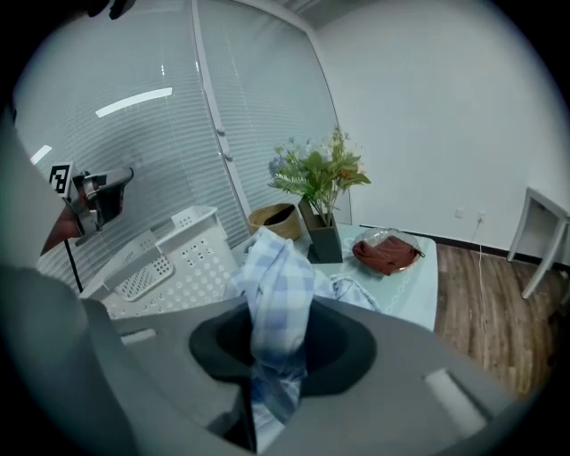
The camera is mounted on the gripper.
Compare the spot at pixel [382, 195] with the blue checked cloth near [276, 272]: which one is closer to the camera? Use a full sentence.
Of the spot at pixel [382, 195] and the blue checked cloth near [276, 272], the lower depth value goes to the blue checked cloth near [276, 272].
